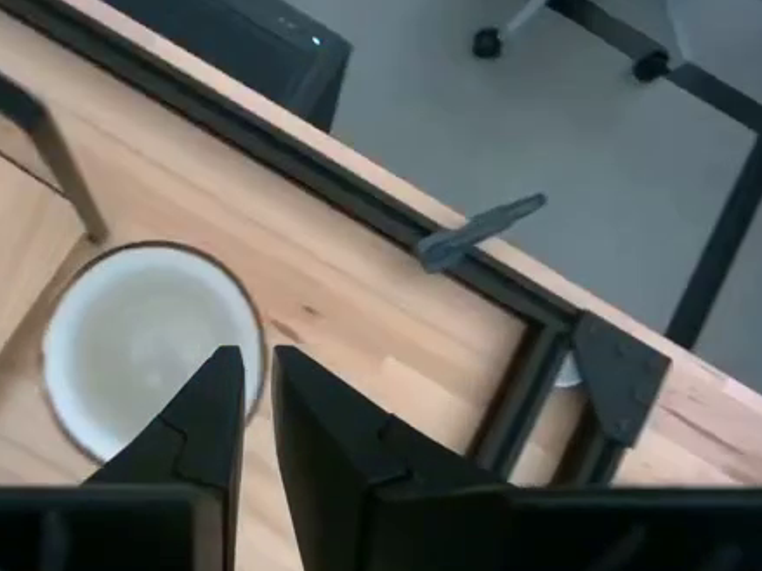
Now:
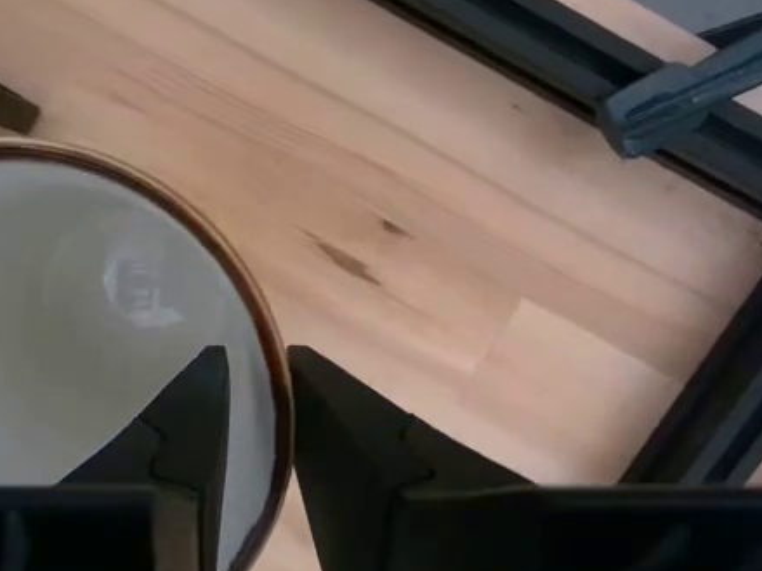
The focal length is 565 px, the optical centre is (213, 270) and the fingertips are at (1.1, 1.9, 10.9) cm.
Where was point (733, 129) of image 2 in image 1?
[479, 261]
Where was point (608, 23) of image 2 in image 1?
[413, 205]
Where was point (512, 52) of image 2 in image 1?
[368, 216]
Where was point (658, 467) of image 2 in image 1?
[473, 458]
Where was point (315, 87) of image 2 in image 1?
[265, 228]
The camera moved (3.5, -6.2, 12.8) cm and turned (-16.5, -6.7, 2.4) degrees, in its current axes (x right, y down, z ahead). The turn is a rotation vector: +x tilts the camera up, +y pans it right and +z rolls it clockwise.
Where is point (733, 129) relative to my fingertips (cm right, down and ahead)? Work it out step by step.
In image 1: (479, 261)
Lens distortion: small
With the camera's turn undone = (479, 261) rotated by (16.5, 6.7, -2.4) degrees = (578, 72)
Parallax in x = 578 − 733 = -155 px
Pixels from centre = 578 − 213 = 365 px
Depth = (focal length × move right − pixels from centre × move ahead) / parallax = (565 × 3.5 − 365 × 12.8) / (-155) = (1977.5 − 4672) / (-155) = -2694.5 / (-155) = 17.4 cm
Right of the camera ≈ 16.2 cm
Down from the camera ≈ -4.4 cm
From the fingertips = (right, down, depth) − fingertips = (16.2, -4.4, 17.4) − (1.1, 1.9, 10.9) = (15.1, -6.3, 6.5) cm
If I closed now, would that point be between the fingertips? no
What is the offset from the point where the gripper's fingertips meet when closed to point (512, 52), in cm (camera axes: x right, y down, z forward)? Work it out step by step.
In image 1: (368, 216)
Lens distortion: small
With the camera's turn undone = (368, 216) rotated by (16.5, 6.7, -2.4) degrees = (451, 27)
Parallax in x = 451 − 512 = -61 px
Pixels from centre = 451 − 213 = 238 px
Depth = (focal length × move right − pixels from centre × move ahead) / parallax = (565 × 3.5 − 238 × 12.8) / (-61) = (1977.5 − 3046.4) / (-61) = -1068.9 / (-61) = 17.5 cm
Right of the camera = (x − centre x) × depth / focal length = (512 − 213) × 17.5 / 565 = 9.3 cm
Down from the camera = (y − centre y) × depth / focal length = (52 − 270) × 17.5 / 565 = -6.8 cm
From the fingertips = (right, down, depth) − fingertips = (9.3, -6.8, 17.5) − (1.1, 1.9, 10.9) = (8.2, -8.7, 6.6) cm
If I closed now, would that point be between the fingertips? no
